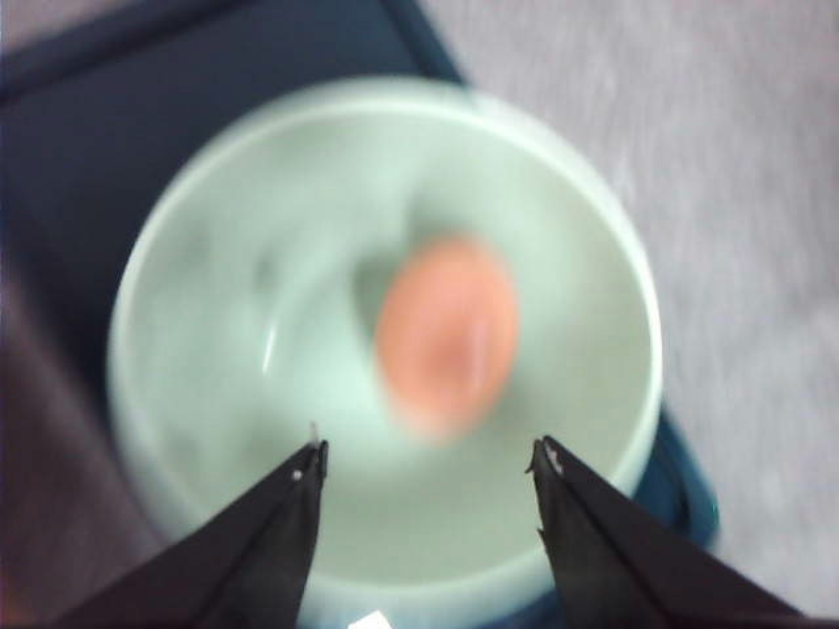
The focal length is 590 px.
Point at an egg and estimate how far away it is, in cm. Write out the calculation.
Location: (447, 324)
Opposite edges: (375, 338), (515, 338)
Apparent size = 515 − 375 = 140 px
Real size ≈ 4.4 cm
Depth = focal length × real size ÷ apparent size = 590 × 4.4 ÷ 140 = 18.5 cm
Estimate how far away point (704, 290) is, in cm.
23.3
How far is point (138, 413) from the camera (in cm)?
14.2
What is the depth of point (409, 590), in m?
0.15
